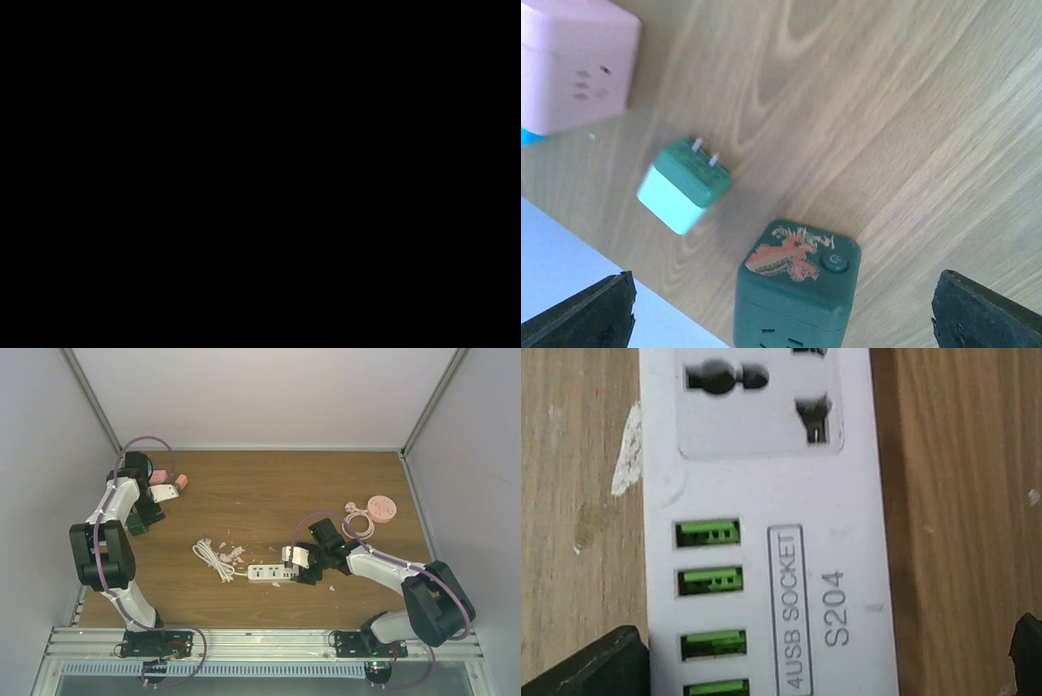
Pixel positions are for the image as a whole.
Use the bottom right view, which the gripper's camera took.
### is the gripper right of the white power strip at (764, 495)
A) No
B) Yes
B) Yes

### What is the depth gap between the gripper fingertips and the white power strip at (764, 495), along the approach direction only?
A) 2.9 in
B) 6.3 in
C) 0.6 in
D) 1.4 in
C) 0.6 in

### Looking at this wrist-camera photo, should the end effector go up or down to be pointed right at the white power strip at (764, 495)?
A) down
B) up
B) up

